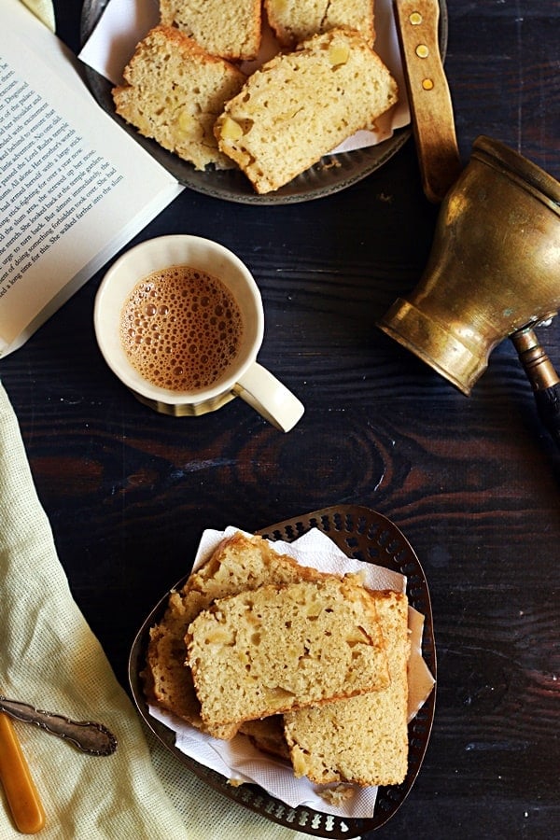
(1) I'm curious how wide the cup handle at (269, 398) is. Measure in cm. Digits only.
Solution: 1.9
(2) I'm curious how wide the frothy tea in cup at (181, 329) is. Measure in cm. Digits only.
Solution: 6.7
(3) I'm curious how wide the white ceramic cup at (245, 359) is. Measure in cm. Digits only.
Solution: 8.5
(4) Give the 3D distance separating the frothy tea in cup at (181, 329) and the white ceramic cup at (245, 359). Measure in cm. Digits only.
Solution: 5.3
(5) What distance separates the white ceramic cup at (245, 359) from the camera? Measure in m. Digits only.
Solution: 0.679
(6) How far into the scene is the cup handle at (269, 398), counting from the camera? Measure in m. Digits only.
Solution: 0.682
